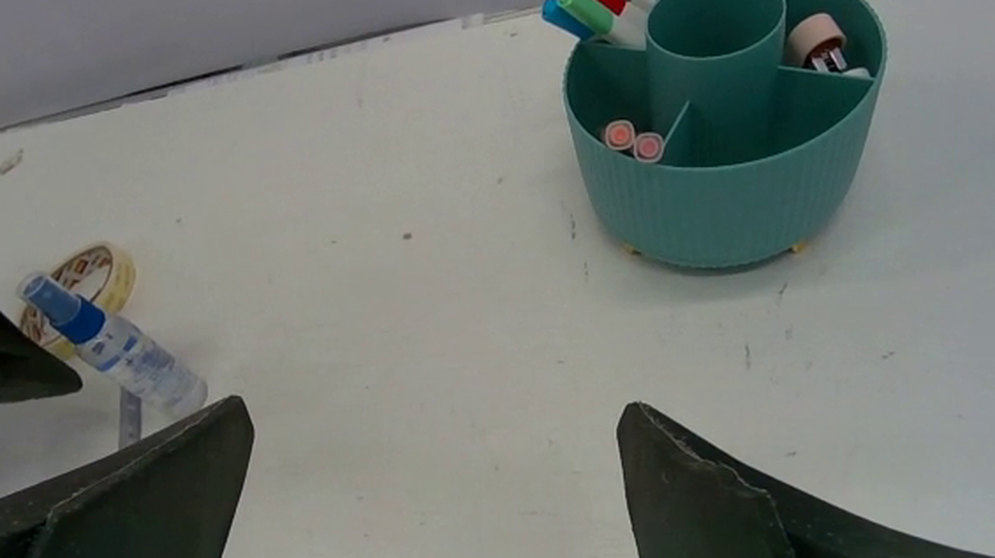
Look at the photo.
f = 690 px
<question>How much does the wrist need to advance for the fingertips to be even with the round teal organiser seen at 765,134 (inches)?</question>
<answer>8.4 inches</answer>
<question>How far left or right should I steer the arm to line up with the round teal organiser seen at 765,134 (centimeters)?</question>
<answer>15.5 centimeters right</answer>
